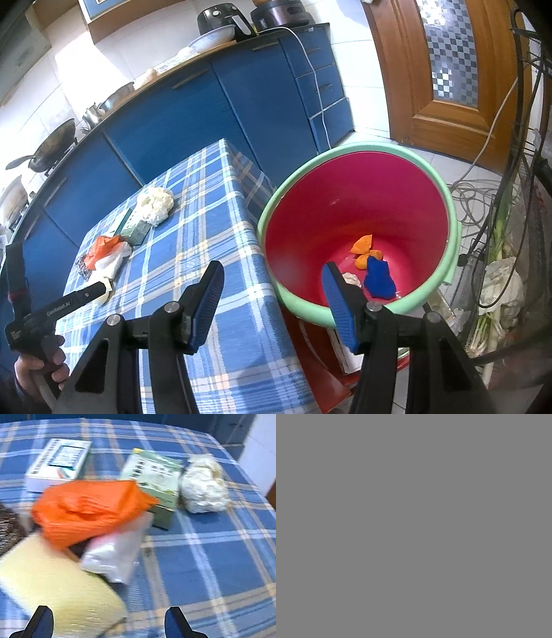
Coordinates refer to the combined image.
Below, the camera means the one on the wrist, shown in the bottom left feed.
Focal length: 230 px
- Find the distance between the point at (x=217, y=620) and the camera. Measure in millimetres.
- That's 157 mm.
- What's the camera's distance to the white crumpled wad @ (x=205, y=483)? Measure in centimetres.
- Approximately 20.5 cm.
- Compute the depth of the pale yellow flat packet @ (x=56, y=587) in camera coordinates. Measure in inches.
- Somewhere near 5.1 in.
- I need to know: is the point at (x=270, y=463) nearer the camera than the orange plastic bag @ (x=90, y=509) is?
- no
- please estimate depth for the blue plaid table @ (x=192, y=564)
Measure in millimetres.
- Roughly 189 mm from the viewpoint.
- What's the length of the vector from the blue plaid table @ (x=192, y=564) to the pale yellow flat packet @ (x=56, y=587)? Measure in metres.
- I get 0.111 m.
